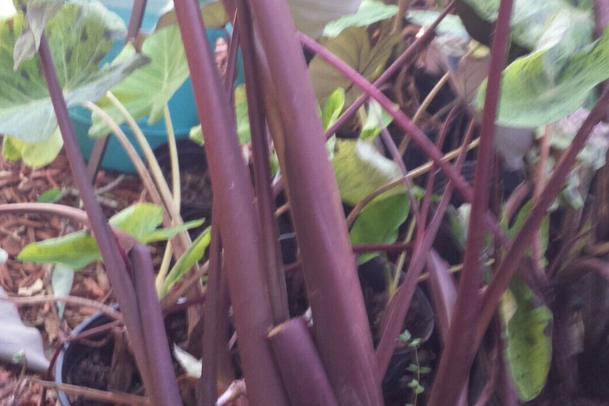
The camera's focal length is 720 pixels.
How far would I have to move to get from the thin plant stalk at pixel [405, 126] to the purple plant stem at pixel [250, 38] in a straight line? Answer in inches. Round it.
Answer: About 7 in.
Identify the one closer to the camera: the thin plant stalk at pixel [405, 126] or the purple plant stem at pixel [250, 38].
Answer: The purple plant stem.
